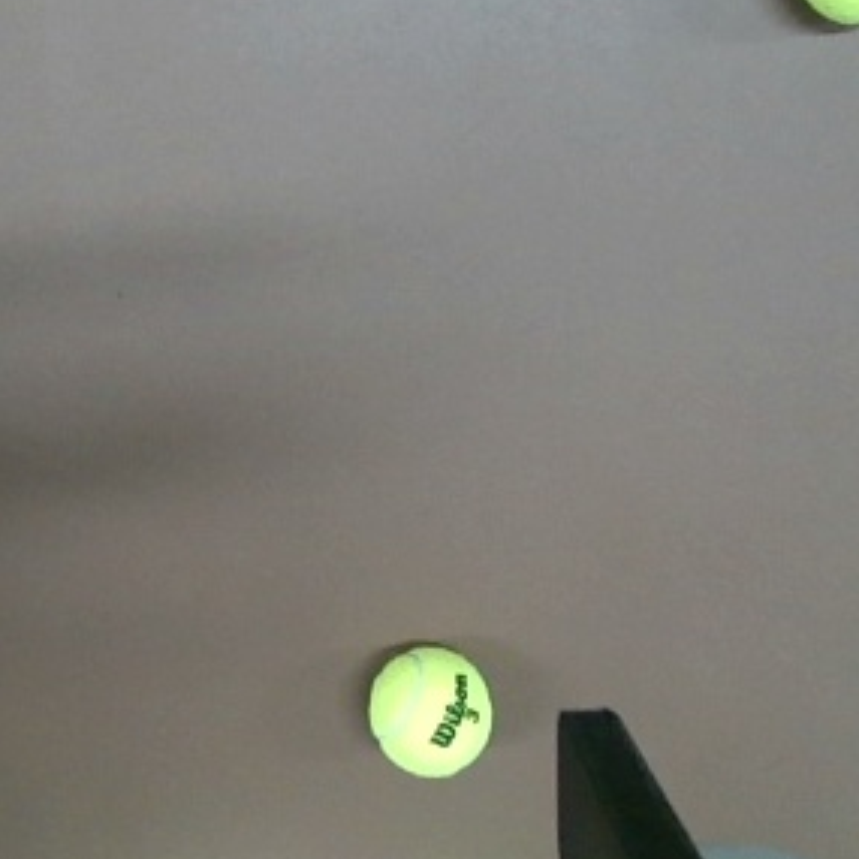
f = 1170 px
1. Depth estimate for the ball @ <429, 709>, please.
About 63.1 cm
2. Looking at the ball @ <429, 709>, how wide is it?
About 7.0 cm
